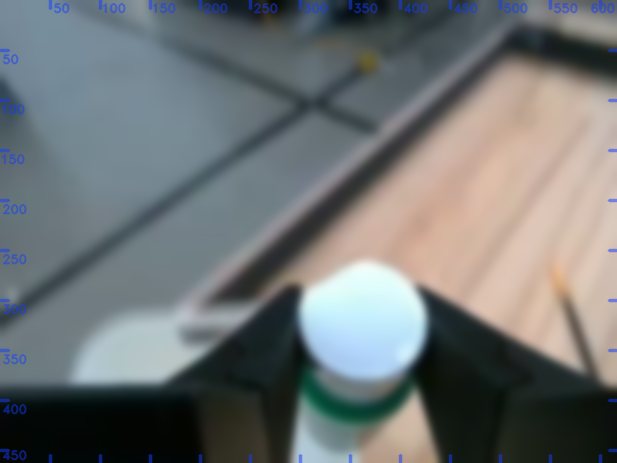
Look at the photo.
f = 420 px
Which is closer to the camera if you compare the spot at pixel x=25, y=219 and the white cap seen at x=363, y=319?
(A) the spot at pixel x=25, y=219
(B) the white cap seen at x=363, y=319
B

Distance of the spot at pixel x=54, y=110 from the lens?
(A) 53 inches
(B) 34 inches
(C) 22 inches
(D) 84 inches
D

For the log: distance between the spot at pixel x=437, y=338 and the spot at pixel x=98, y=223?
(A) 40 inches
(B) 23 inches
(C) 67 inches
C

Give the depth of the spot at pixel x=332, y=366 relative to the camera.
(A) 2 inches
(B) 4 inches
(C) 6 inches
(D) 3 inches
D

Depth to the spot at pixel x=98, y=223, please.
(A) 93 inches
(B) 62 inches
B

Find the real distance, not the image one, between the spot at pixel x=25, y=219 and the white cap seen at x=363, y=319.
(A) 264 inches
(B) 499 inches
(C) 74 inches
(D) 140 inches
C

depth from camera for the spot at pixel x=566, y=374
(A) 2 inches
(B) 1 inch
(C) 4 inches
A

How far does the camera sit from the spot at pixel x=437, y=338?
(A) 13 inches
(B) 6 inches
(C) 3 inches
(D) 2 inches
C

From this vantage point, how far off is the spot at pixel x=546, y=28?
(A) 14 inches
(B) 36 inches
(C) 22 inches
C

